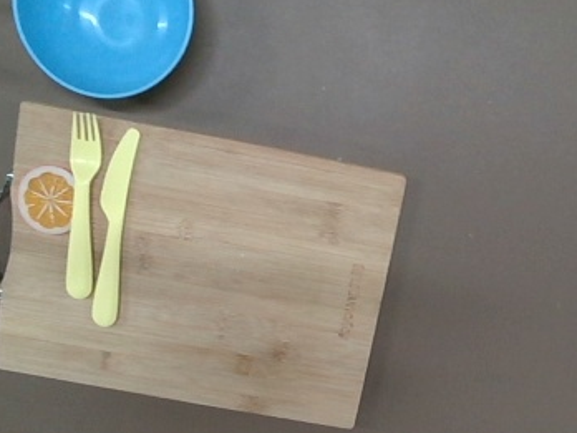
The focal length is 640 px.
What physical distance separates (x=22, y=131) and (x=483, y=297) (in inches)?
16.76

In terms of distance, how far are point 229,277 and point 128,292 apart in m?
0.090

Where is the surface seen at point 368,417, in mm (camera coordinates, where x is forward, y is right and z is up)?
(591, 76, -189)

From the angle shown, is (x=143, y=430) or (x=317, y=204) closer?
(x=317, y=204)

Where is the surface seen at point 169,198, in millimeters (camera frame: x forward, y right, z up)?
(564, -100, 15)

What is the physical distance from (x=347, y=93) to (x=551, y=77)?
17.8 cm

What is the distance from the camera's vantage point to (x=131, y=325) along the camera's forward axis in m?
0.581

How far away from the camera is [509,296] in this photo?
1.876ft

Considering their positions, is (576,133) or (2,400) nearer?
(576,133)

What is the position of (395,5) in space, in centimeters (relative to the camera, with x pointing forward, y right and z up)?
(54.6, 9.1, 17.7)

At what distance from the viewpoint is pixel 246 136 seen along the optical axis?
565 millimetres

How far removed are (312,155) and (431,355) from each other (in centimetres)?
21.4

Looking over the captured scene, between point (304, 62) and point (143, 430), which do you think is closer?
point (304, 62)

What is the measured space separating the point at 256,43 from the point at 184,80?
0.068m

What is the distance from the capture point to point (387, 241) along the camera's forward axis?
0.559 metres

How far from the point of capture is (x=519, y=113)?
0.552 meters

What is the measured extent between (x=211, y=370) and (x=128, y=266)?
11.9 centimetres

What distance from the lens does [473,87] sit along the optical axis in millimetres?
551

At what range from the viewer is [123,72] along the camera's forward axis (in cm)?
54.2

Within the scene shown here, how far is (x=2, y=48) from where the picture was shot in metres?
0.564

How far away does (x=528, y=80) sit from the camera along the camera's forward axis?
1.799 ft
